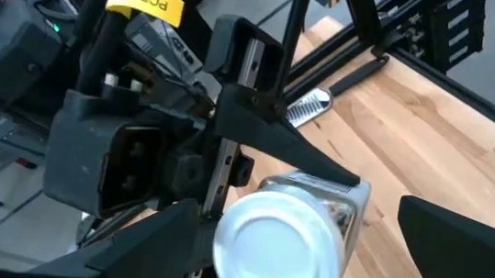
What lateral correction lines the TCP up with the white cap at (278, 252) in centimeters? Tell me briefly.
0.9 centimetres left, approximately.

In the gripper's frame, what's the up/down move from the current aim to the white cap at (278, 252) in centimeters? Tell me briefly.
0.6 centimetres down in the tool frame.

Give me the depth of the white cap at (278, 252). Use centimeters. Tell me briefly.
Approximately 9.5 centimetres.

